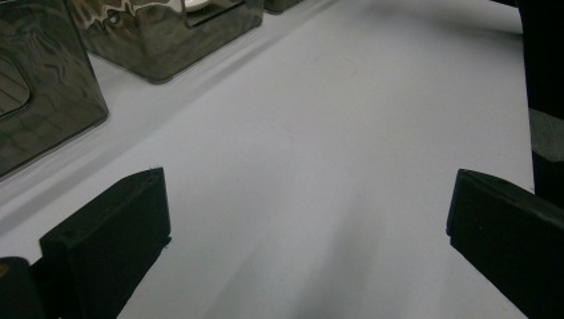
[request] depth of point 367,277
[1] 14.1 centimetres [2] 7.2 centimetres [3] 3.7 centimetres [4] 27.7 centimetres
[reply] 1
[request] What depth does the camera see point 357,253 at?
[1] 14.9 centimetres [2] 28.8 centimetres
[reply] 1
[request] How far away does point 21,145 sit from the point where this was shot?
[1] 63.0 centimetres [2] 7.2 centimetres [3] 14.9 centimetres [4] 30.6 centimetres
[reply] 3
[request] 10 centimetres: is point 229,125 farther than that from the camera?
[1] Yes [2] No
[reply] 1
